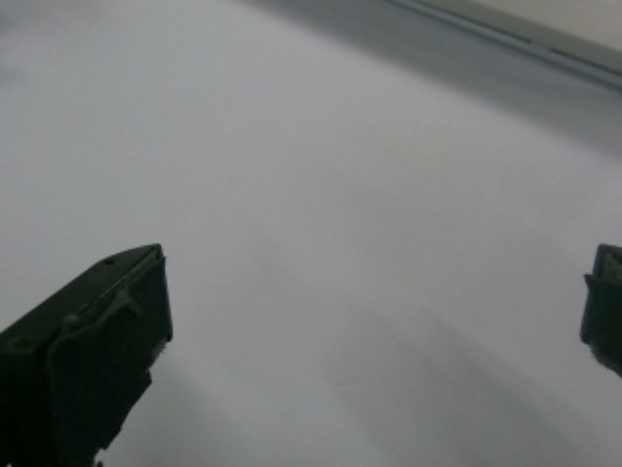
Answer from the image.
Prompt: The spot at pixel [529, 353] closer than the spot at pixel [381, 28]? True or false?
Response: True.

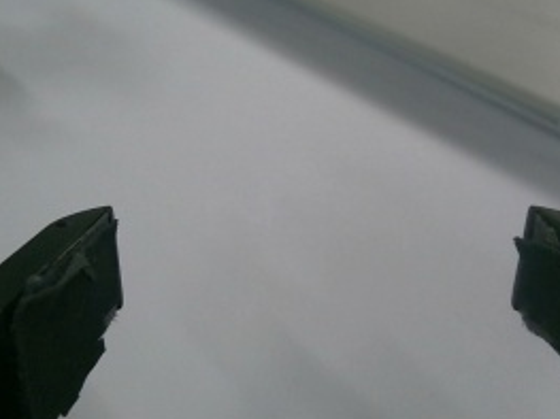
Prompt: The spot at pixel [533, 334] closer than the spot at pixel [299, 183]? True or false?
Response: True.

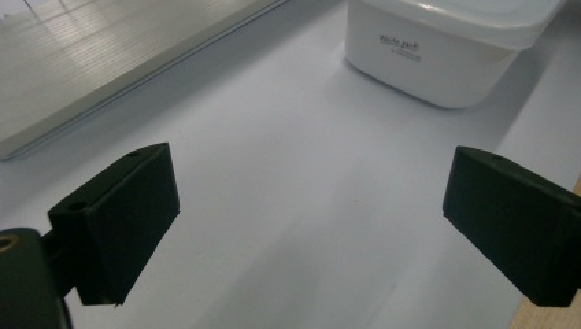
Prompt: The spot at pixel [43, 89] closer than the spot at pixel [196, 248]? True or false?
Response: False.

